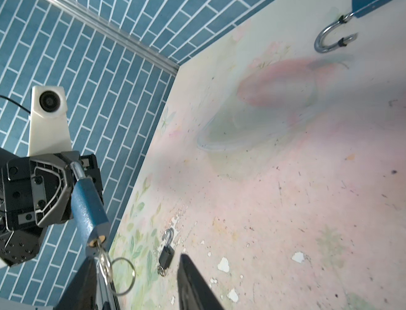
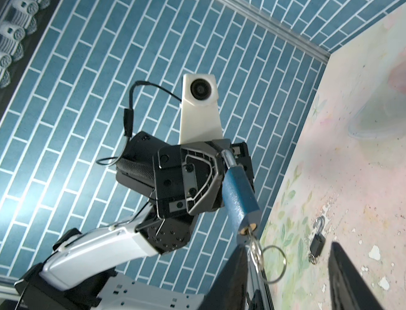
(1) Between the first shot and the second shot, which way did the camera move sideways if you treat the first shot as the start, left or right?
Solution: Left
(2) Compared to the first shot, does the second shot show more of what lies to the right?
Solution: No
